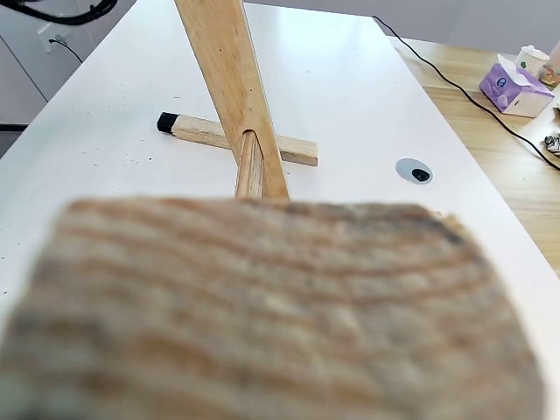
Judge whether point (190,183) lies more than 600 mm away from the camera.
Nope
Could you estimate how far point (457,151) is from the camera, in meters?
Looks like 0.466 m.
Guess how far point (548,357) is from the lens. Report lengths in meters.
It's 0.266 m away.
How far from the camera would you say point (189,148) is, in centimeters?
38.9 cm from the camera.
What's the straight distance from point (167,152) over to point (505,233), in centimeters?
48.2 cm or so.
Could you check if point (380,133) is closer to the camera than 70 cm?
Yep
